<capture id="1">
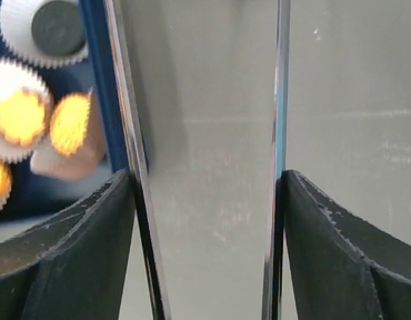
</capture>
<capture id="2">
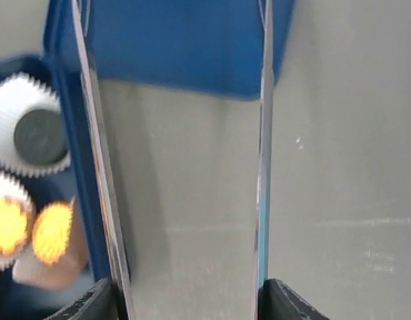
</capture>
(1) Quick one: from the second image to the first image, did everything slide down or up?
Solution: Up
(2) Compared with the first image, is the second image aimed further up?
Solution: Yes
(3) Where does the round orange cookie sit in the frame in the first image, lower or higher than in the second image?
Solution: Higher
